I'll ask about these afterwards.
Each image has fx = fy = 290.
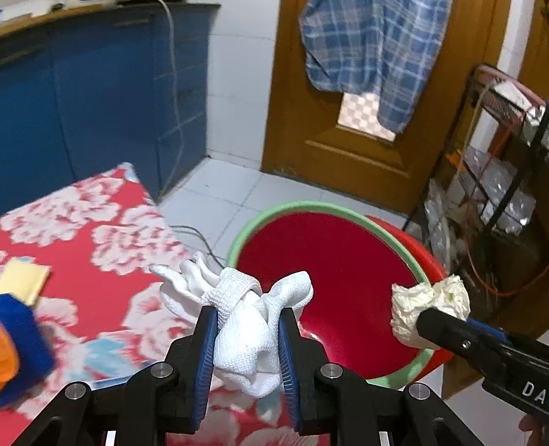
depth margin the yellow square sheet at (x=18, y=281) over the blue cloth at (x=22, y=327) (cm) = 5.0
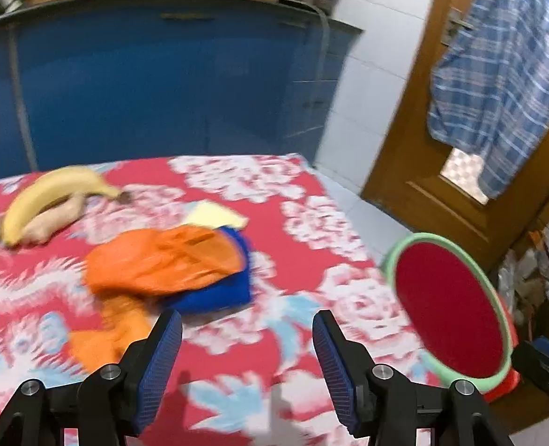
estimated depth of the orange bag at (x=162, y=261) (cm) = 19.9
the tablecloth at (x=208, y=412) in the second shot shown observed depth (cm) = 16.6
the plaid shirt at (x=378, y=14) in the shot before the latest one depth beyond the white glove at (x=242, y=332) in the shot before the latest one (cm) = 65.8
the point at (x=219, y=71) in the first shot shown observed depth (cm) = 114.6
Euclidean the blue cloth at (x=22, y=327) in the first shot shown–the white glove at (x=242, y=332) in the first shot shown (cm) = 17.4
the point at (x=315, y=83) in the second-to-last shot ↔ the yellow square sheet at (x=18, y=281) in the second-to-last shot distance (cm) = 111.6
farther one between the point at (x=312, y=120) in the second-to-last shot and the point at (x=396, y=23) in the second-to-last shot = point at (x=312, y=120) in the second-to-last shot
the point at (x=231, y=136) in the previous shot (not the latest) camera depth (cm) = 134.6
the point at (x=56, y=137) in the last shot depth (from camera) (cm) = 41.9
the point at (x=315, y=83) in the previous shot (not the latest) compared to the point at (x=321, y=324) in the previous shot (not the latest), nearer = point at (x=321, y=324) in the previous shot (not the latest)
